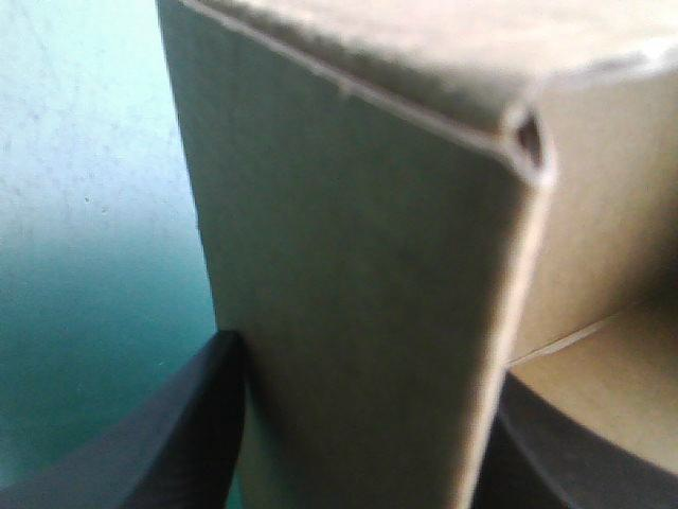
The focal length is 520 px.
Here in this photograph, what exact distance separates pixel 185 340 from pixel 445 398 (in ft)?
0.872

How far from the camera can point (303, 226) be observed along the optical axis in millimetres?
77

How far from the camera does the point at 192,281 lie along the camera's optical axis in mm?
313

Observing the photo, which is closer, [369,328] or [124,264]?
[369,328]

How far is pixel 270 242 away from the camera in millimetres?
88

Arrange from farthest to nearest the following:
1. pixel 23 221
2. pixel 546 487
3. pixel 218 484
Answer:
1. pixel 23 221
2. pixel 218 484
3. pixel 546 487

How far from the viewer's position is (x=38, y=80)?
27.1 centimetres

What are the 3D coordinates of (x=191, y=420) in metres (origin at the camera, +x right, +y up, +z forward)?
(-0.022, -0.030, 0.082)

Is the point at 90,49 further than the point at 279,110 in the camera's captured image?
Yes

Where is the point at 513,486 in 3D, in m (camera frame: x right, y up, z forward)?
(0.024, -0.035, 0.072)

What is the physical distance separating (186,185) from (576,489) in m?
0.292

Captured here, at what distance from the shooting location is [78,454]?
0.071 metres

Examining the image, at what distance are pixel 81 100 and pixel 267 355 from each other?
0.236 meters

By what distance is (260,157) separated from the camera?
81 millimetres

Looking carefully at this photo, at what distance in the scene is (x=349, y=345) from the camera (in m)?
0.077

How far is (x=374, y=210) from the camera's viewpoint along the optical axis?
6.2cm

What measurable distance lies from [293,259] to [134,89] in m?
0.264

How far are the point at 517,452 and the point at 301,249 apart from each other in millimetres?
41

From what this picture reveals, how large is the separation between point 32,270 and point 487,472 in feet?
0.797

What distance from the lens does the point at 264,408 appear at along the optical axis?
11.9 cm

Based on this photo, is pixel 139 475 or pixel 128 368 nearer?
pixel 139 475

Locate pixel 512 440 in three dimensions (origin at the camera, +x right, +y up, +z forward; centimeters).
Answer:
(2.5, -3.0, 7.3)

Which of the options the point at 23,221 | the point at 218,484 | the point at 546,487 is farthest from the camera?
the point at 23,221
